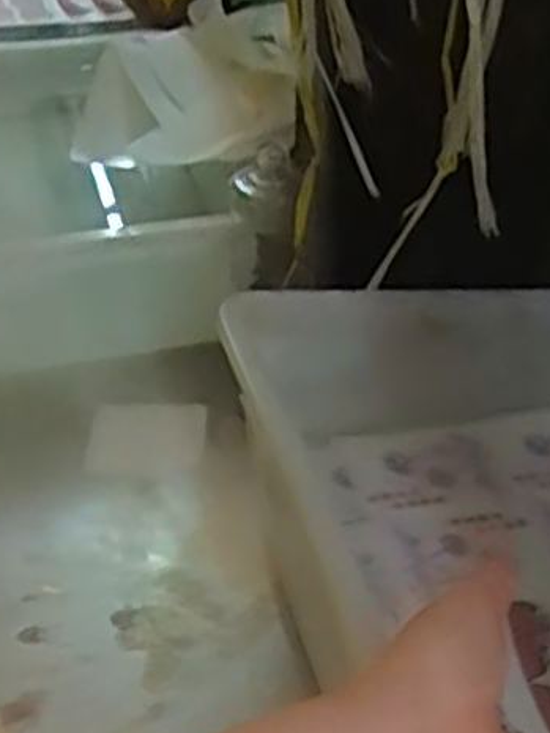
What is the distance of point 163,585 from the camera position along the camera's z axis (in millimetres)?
794

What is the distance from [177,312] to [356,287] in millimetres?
242

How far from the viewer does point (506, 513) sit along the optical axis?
769 mm

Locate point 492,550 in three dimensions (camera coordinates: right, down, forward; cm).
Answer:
(15.6, 13.2, 74.4)

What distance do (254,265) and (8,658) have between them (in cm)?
41.2

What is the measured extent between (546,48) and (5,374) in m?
0.540

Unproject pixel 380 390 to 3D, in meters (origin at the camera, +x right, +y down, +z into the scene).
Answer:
(0.082, 0.019, 0.821)

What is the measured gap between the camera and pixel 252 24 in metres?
1.155

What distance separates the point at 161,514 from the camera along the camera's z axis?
2.786 ft

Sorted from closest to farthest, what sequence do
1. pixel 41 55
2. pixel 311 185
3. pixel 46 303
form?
pixel 311 185 → pixel 46 303 → pixel 41 55

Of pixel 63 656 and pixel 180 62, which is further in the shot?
pixel 180 62

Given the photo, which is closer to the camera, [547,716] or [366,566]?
[547,716]

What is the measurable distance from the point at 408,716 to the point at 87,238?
0.670 m

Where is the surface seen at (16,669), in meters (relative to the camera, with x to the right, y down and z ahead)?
(-0.185, 0.216, 0.732)

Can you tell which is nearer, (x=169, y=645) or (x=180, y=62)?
(x=169, y=645)

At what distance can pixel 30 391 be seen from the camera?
38.01 inches

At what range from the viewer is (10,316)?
0.955 meters

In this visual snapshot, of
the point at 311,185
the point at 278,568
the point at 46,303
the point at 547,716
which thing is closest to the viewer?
the point at 547,716

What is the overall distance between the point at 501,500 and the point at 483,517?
0.080ft

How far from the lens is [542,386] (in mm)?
864

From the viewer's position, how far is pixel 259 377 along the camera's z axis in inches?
30.61

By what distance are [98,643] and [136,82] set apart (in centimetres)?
63.3

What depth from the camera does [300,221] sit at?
73.1cm
